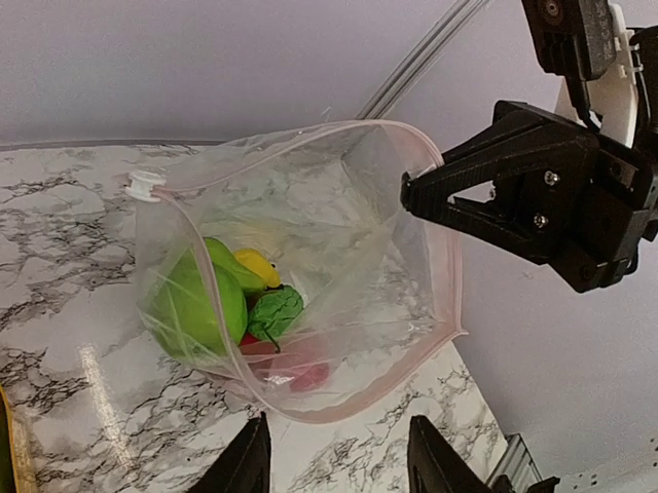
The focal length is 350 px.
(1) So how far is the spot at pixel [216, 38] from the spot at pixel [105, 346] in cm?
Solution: ~40.4 centimeters
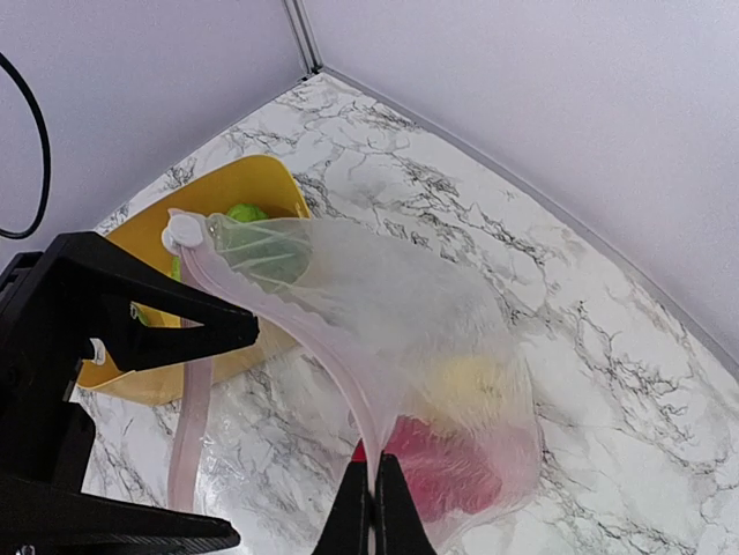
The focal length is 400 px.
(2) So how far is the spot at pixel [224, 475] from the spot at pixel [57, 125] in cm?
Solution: ~64.8 centimeters
